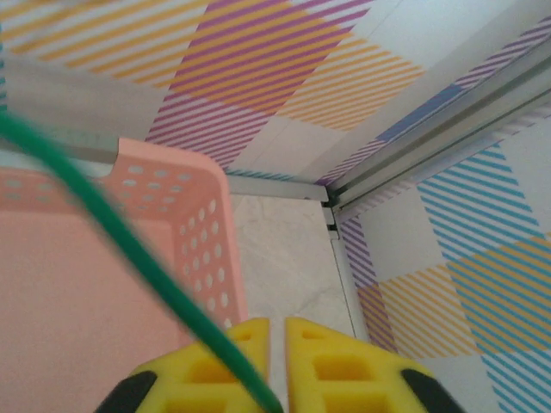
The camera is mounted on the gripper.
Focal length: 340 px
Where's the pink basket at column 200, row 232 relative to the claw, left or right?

Left.

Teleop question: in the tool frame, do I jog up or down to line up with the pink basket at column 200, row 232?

You'd move down.

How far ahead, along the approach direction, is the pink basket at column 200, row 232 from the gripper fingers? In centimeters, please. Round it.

That'd be 12 centimeters.

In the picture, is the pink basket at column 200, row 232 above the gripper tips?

Yes.

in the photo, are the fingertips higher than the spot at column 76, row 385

Yes.

